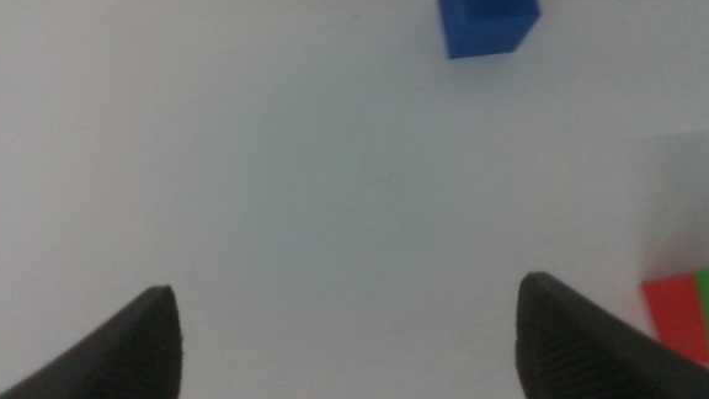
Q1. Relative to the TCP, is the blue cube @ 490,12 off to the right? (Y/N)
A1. Y.

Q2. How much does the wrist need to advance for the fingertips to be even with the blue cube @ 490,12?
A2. 28.7 cm.

